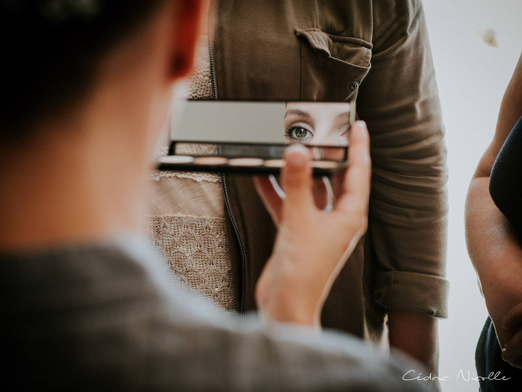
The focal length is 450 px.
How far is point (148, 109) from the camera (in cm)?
20.0
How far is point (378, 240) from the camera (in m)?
0.491
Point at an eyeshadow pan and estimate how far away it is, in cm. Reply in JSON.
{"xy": [246, 162], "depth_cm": 33.6}
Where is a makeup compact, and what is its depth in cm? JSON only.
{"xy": [258, 135], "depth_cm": 38.5}
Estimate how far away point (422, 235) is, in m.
0.464
